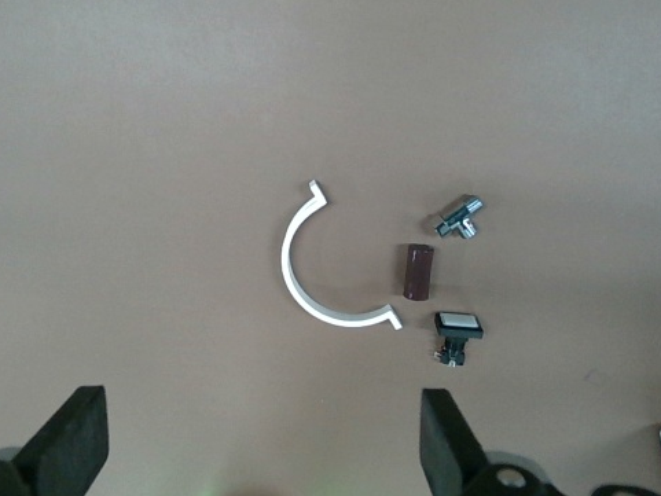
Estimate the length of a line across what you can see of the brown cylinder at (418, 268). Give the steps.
True span: about 6.4 cm
Opposite edges: (416, 300), (421, 245)
Apparent span = sqrt((421 - 416)^2 + (300 - 245)^2) = 55 px
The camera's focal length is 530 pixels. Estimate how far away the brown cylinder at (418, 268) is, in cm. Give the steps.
Depth = focal length * true span / apparent span = 530 * 6.4 / 55 = 61.7 cm
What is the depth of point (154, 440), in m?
0.702
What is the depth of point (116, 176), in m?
0.629
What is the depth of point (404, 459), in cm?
68.5
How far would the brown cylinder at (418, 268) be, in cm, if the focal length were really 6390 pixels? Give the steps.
Depth = focal length * true span / apparent span = 6390 * 6.4 / 55 = 743.6 cm
